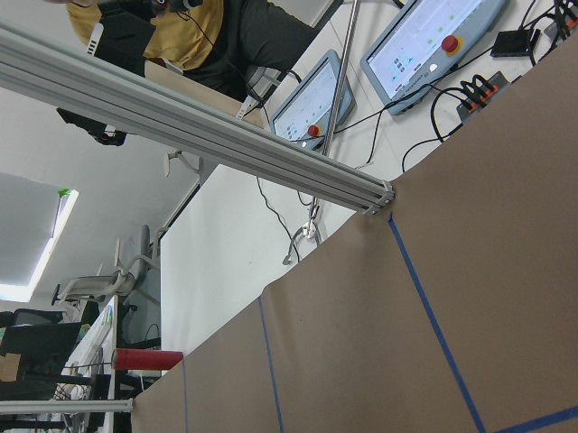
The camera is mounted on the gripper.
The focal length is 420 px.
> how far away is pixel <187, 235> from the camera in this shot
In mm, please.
1647 millimetres
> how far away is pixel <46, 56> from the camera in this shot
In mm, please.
403 millimetres
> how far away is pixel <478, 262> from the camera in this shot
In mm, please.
572 millimetres
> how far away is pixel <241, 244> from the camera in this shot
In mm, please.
1299 millimetres
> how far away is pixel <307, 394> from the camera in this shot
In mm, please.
775 millimetres
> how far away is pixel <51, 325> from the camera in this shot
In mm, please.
1953 millimetres
